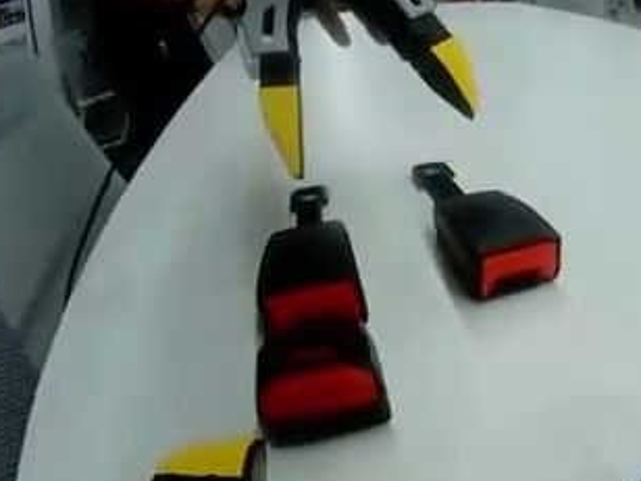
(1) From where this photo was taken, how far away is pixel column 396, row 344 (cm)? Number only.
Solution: 20.8
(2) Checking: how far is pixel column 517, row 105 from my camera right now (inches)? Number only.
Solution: 17.0
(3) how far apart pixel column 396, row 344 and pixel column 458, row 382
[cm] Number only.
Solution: 3.8
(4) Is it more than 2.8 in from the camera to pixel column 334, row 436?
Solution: yep
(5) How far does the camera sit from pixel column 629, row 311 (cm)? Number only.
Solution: 18.7
